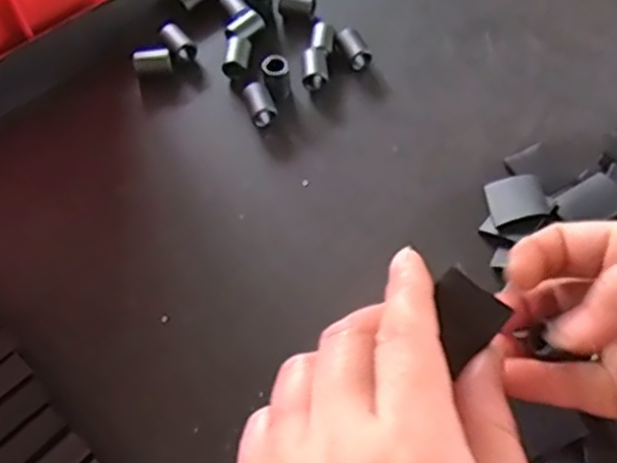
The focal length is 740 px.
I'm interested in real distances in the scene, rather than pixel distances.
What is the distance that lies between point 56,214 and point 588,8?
1.039 feet

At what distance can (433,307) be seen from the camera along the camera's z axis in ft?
0.738

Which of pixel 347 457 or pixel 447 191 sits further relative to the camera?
pixel 447 191

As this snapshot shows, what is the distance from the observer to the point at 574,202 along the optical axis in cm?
34.6

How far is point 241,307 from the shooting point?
1.113 feet

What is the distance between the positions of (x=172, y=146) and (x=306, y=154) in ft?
0.233

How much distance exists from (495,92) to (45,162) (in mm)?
239

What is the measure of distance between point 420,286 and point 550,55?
0.234 meters

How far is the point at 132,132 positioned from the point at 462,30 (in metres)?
0.195

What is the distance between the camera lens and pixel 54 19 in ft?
1.351

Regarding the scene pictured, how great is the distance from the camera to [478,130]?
0.384m

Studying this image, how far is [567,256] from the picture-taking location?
0.273 meters

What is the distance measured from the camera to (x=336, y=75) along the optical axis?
15.90 inches

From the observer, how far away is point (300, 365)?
22.9cm

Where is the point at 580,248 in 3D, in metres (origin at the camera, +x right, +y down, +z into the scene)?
(0.101, 0.006, 0.272)

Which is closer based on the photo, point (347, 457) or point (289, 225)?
point (347, 457)

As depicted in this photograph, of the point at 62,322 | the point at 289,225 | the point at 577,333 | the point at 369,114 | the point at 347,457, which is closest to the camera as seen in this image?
the point at 347,457

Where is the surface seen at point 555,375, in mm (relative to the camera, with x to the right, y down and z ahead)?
(88, 51, 260)

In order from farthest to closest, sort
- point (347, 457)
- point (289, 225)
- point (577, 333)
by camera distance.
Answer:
point (289, 225) > point (577, 333) > point (347, 457)

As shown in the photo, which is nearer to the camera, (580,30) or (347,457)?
(347,457)

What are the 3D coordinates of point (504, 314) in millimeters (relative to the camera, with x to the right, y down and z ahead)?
(62, 26, 234)

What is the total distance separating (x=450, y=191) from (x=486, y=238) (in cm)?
3.1

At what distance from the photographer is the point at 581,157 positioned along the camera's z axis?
37.0cm
